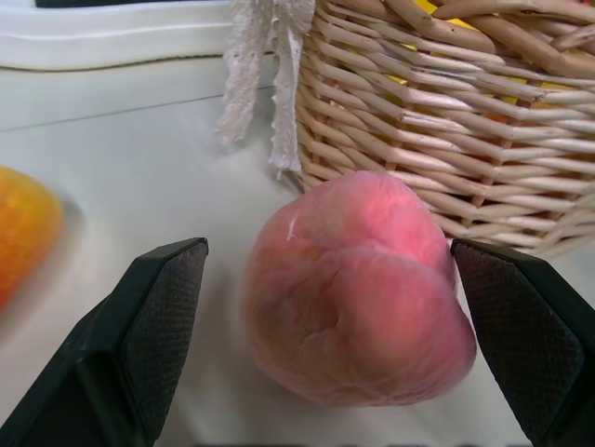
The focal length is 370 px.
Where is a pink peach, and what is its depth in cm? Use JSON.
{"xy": [357, 289], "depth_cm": 7.2}
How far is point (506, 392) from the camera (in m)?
0.079
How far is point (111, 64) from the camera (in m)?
0.267
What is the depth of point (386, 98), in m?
0.130
